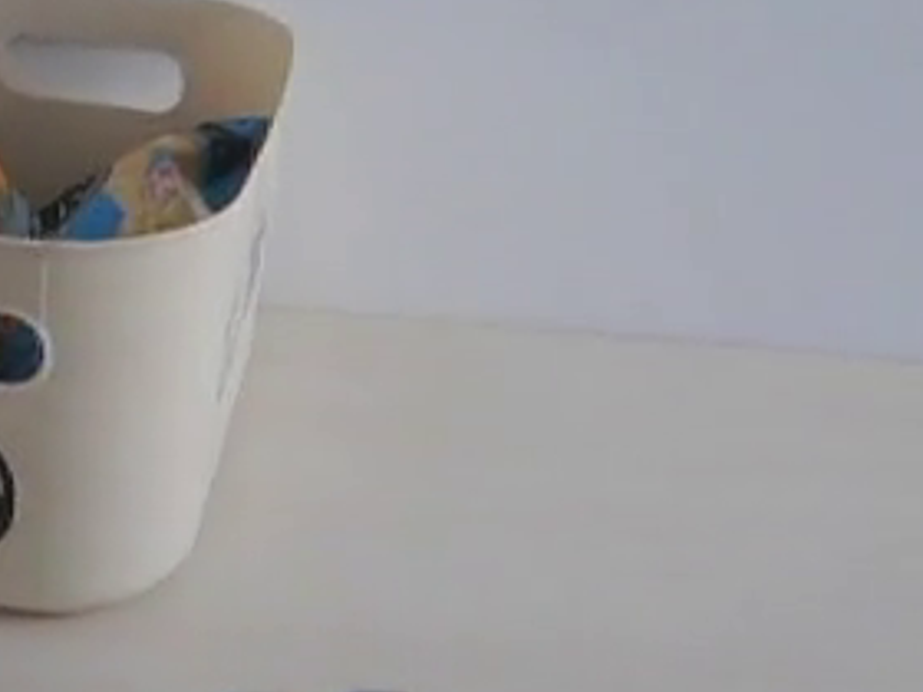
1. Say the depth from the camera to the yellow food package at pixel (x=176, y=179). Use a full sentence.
The distance from the camera to the yellow food package at pixel (x=176, y=179) comes out to 56cm.
